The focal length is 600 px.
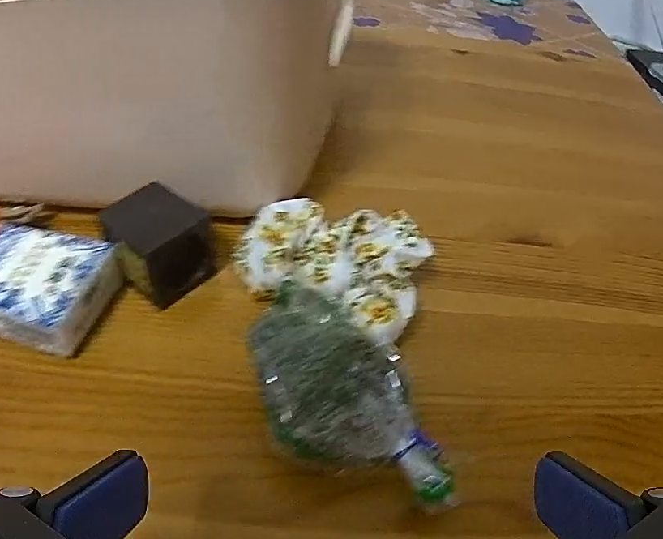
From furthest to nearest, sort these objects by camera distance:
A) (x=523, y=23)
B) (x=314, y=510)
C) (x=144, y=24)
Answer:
(x=523, y=23), (x=144, y=24), (x=314, y=510)

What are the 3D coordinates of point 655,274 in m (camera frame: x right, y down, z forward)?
(0.163, 0.000, 0.276)

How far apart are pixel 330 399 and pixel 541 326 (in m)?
0.109

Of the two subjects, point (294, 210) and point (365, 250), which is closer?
point (365, 250)

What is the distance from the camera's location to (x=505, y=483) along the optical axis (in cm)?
19.3

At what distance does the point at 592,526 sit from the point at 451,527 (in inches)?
3.53

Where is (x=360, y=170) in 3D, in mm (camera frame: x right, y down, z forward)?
(15, -54, 328)

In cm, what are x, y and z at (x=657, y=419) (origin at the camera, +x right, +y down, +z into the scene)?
(13.0, 5.8, 21.2)

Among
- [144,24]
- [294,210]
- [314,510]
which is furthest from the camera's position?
[294,210]

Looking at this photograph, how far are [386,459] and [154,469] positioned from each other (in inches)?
3.11

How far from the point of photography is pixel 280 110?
0.247m

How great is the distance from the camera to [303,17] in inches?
8.73

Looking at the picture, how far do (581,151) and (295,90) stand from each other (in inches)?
8.26

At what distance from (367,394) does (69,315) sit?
11.7cm

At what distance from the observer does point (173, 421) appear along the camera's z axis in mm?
208

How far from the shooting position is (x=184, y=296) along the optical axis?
25.4cm

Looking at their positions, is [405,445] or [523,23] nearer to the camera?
[405,445]

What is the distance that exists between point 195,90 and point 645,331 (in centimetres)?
21.9

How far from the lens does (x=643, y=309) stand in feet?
0.848

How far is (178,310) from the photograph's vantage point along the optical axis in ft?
0.815

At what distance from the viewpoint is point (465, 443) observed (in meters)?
0.205

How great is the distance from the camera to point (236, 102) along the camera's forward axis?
23.4 centimetres

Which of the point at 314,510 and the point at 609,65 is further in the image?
the point at 609,65
